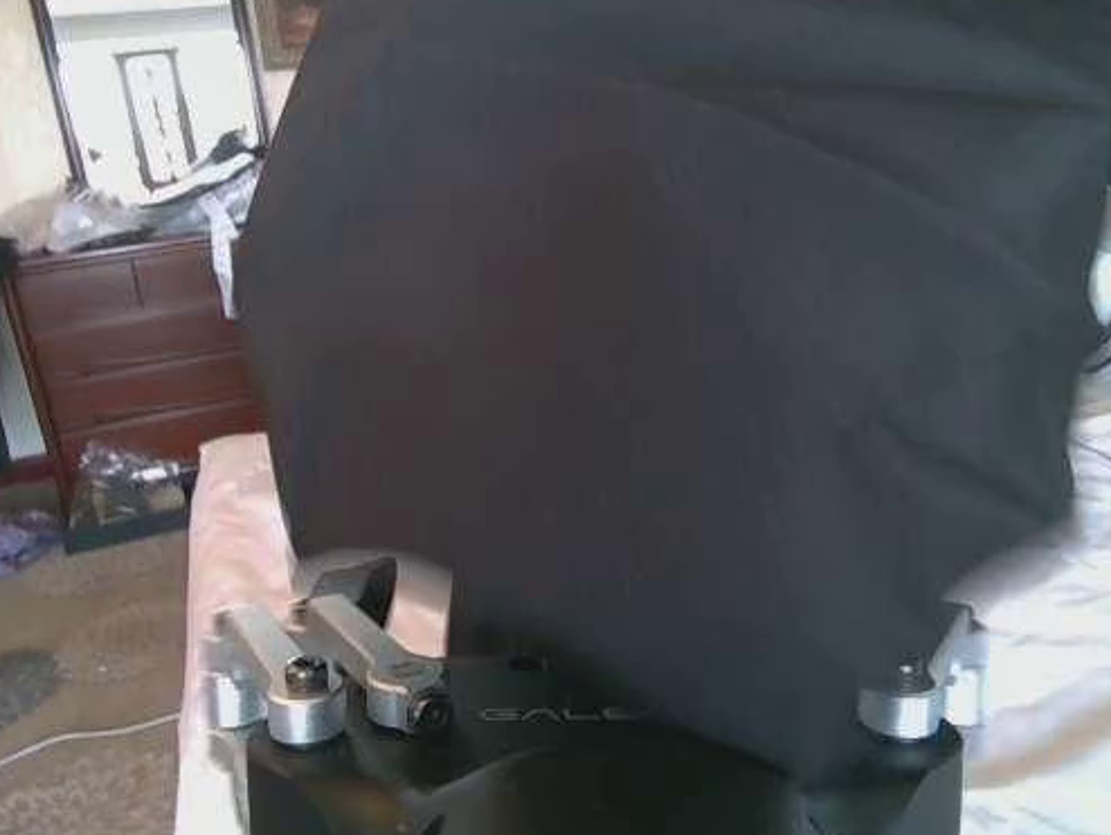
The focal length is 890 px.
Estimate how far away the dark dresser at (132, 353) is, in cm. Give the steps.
True span ≈ 71.7 cm
Edges: (105, 249), (159, 456)
Apparent span = √((159 - 105)² + (456 - 249)²) = 214 px
Depth = focal length × true span / apparent span = 890 × 71.7 / 214 = 298.2 cm
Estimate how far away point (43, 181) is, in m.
3.150
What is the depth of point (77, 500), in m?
2.854
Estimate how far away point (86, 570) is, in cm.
258.6
